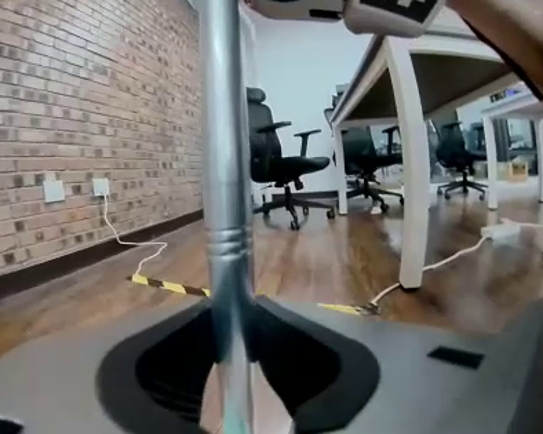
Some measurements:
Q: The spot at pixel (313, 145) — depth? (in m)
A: 2.338 metres
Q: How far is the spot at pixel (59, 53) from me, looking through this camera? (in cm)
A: 43.7 centimetres
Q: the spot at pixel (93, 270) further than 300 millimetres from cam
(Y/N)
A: Y
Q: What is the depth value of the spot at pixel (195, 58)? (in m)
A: 1.573 metres
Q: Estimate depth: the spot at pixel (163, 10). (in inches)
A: 41.1 inches
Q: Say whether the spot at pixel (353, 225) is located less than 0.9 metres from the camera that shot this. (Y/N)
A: N
